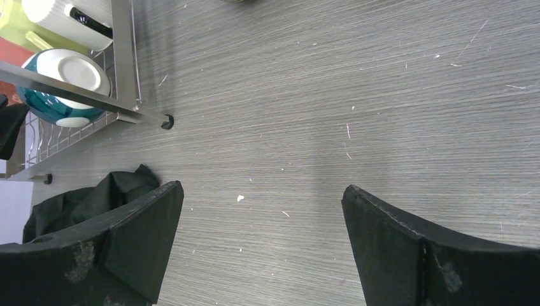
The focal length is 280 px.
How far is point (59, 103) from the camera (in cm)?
36.7
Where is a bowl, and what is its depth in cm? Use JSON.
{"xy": [60, 64], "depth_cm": 36.8}
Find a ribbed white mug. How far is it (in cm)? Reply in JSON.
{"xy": [78, 19], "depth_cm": 37.8}
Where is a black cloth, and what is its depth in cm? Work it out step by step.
Position in the image: (72, 207)
Endpoints: (24, 228), (152, 173)
Size in pixels = sqrt((152 - 24)^2 + (228 - 173)^2) = 139 px
Actual size: about 22.6 cm
Distance from the camera = focal length * actual size / size in pixels = 280 * 22.6 / 139 = 45.5 cm
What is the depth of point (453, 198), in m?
0.236
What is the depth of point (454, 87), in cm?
24.4
